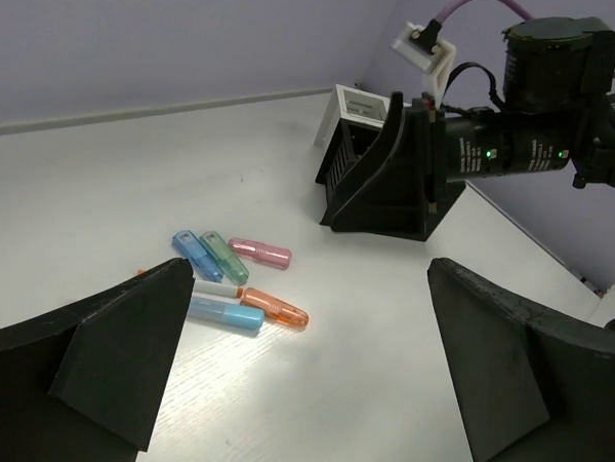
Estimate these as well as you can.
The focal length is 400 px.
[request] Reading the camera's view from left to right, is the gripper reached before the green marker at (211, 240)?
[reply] no
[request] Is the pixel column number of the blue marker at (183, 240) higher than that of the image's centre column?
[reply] no
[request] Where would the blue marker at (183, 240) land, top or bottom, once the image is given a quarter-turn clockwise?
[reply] top
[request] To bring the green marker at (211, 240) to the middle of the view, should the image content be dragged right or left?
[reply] right
